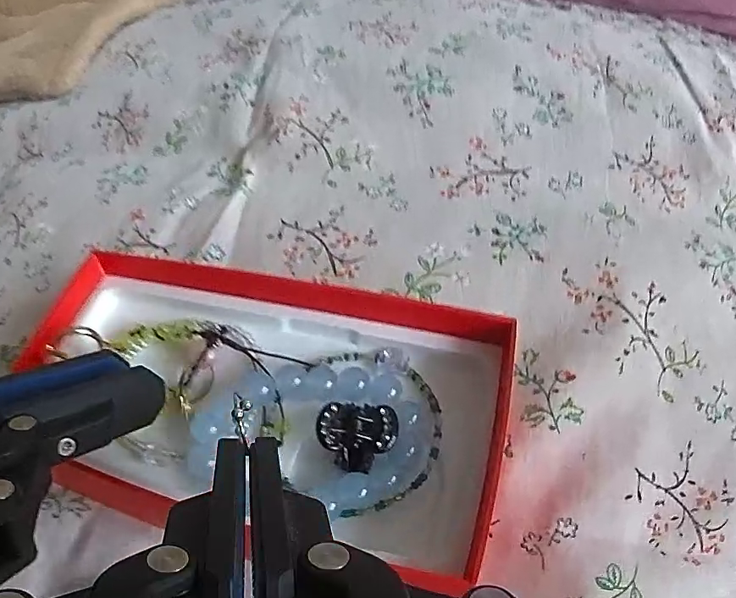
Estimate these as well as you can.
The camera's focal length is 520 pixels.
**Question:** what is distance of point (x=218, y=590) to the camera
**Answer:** 68mm

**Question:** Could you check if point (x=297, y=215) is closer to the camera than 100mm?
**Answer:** no

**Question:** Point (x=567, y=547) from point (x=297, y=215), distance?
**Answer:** 216mm

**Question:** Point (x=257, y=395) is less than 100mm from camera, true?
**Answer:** no

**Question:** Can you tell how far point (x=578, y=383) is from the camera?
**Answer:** 217mm

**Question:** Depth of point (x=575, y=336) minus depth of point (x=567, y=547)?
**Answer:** 60mm

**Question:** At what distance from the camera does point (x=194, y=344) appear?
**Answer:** 193mm

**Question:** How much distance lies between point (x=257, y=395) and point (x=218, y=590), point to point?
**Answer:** 111mm

